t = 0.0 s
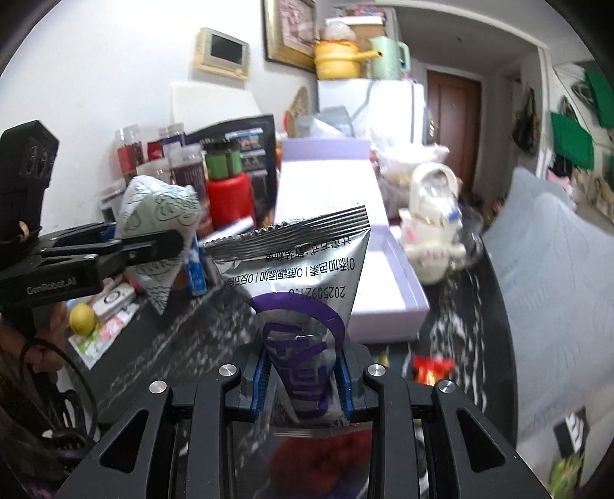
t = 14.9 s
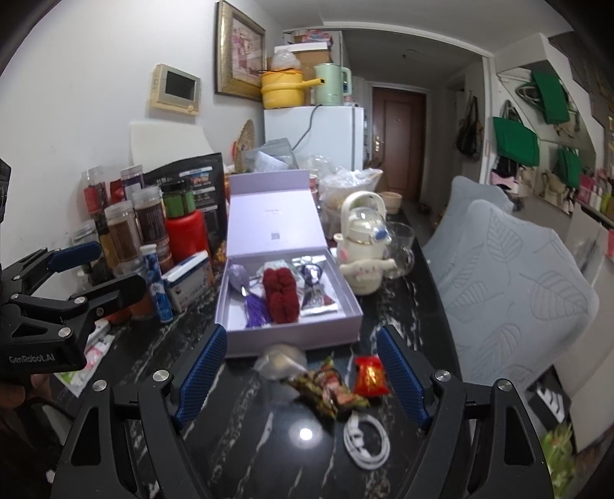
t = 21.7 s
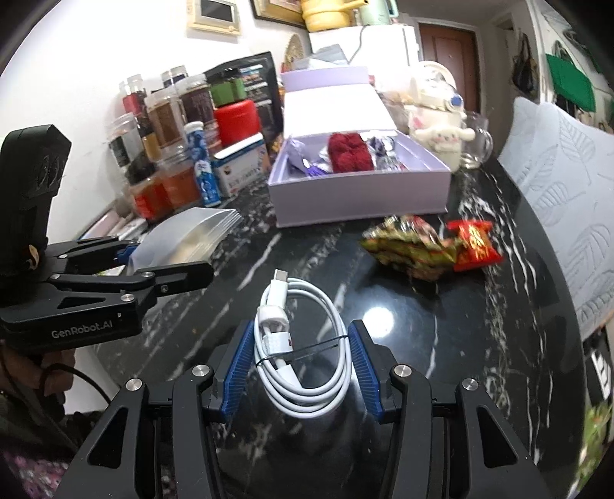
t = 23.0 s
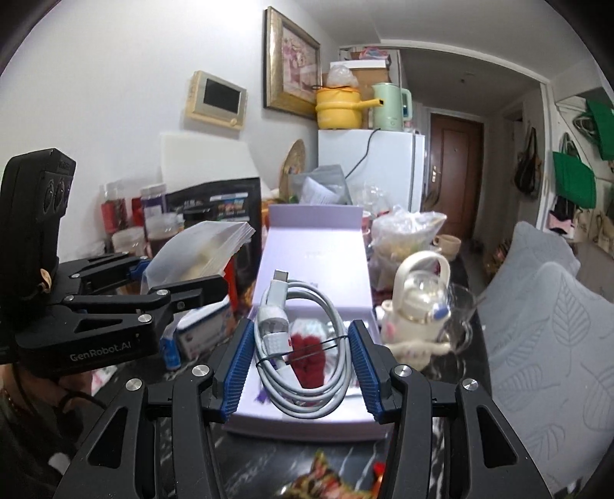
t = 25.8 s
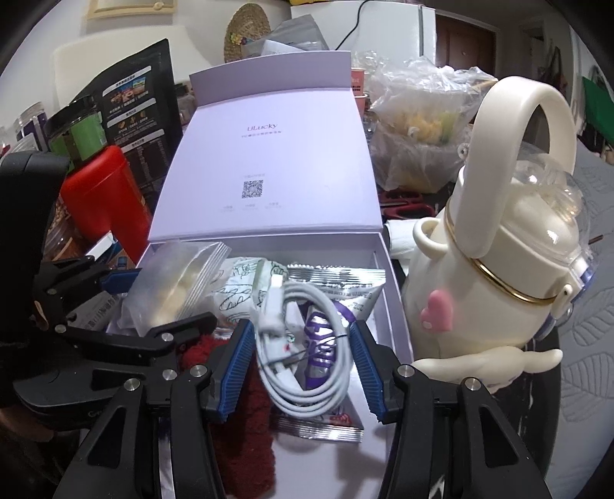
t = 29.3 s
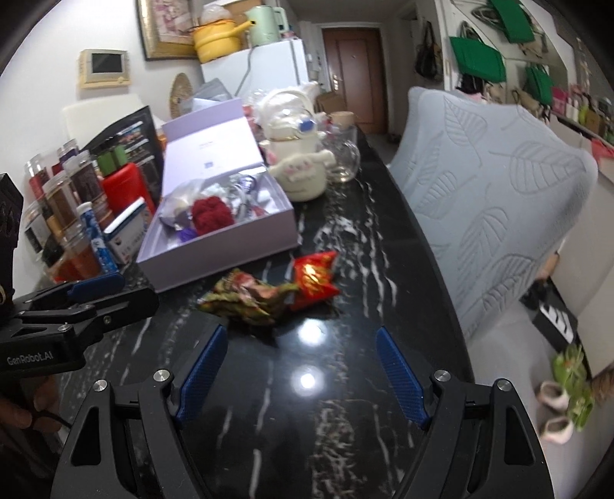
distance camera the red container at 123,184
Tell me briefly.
37.4 centimeters.
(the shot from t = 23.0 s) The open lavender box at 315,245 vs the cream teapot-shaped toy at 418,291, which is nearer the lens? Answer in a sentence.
It looks like the cream teapot-shaped toy is nearer.
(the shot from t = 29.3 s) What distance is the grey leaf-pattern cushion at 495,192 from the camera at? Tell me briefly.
25.4 centimeters.
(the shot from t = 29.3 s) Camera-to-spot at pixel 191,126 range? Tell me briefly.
49.9 centimeters.
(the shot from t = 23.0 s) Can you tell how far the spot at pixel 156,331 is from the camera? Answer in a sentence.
The camera is 9.1 centimeters from the spot at pixel 156,331.
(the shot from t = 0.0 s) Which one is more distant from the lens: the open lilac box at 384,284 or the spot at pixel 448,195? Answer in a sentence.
The open lilac box at 384,284 is more distant.
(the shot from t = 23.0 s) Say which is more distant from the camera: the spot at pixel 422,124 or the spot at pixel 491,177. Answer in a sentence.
The spot at pixel 422,124 is farther.
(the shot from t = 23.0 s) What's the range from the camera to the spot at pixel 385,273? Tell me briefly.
Approximately 54.8 centimeters.
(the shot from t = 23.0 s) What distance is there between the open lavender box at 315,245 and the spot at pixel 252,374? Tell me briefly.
roughly 29.9 centimeters
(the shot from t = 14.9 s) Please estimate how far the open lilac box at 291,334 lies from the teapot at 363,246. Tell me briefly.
About 19.5 centimeters, straight-line.
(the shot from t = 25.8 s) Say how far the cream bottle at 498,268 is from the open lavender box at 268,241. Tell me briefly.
Just about 16.6 centimeters.
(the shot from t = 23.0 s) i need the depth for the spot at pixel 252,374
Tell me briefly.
Estimated at 34.5 centimeters.
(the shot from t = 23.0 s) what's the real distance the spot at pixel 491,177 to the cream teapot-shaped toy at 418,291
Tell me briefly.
Estimated: 349.7 centimeters.
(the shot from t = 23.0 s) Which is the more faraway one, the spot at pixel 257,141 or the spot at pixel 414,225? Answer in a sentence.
The spot at pixel 257,141 is the farther one.
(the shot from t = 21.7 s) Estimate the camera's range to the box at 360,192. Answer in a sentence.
Its depth is about 25.4 centimeters.
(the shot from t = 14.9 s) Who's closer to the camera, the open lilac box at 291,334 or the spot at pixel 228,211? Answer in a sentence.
The open lilac box at 291,334 is nearer.
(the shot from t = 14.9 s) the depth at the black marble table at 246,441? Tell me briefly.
Close to 22.0 centimeters.
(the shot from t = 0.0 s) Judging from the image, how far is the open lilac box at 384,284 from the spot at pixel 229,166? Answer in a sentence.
It comes to 35.2 centimeters.
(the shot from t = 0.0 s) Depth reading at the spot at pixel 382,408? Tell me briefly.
About 6.0 centimeters from the camera.
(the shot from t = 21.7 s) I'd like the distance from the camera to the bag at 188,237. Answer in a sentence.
It's about 14.6 centimeters away.
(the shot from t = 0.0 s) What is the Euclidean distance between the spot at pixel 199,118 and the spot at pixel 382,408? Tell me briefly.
Close to 69.7 centimeters.
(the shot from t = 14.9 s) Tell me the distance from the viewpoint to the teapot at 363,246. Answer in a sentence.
It's roughly 40.6 centimeters from the lens.
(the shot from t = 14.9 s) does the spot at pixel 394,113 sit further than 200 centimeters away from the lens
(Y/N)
Y
